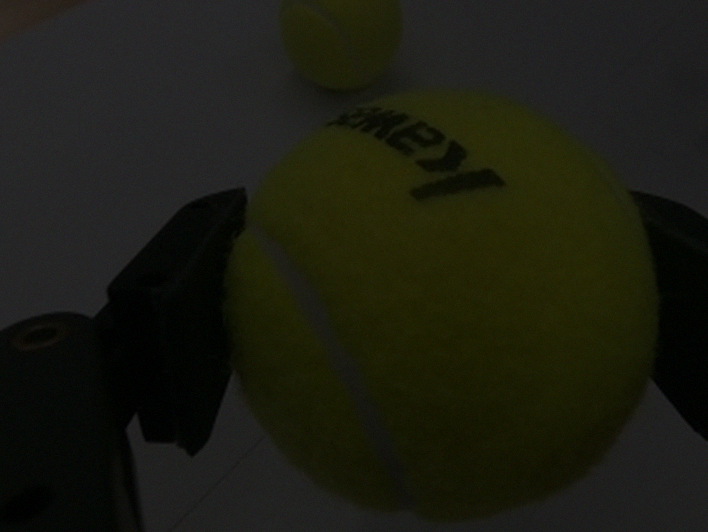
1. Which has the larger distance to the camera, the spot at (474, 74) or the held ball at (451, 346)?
the spot at (474, 74)
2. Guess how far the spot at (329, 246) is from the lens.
74 millimeters
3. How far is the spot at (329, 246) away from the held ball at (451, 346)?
22 millimeters
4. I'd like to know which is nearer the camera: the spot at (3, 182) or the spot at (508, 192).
the spot at (508, 192)
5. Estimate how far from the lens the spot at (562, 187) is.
73 millimeters
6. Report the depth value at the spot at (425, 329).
67 millimeters
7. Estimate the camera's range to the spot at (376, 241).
71 millimeters
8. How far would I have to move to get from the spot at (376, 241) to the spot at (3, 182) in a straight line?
278 millimeters
